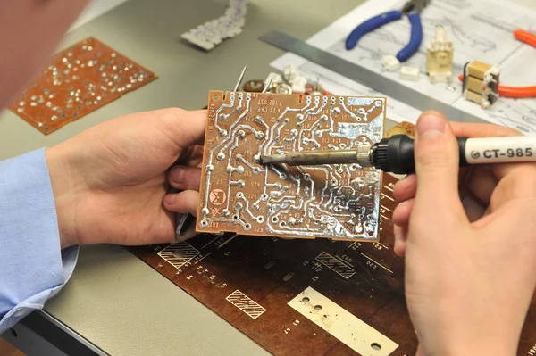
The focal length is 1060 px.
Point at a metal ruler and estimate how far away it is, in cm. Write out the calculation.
Pixel: (364, 77)
Edges: (264, 34), (484, 121)
Size in the image = sqrt((484 - 264)^2 + (121 - 34)^2) = 237 px
Physical size: about 19.6 cm
Depth = focal length * physical size / size in the image = 1060 * 19.6 / 237 = 87.7 cm
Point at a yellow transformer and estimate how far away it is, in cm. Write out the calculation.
Pixel: (439, 57)
Edges: (439, 82), (440, 26)
Size in the image = sqrt((440 - 439)^2 + (82 - 26)^2) = 56 px
Physical size: about 4.6 cm
Depth = focal length * physical size / size in the image = 1060 * 4.6 / 56 = 87.1 cm
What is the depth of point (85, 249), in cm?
74.3
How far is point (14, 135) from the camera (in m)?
0.840
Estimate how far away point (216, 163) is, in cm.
70.6
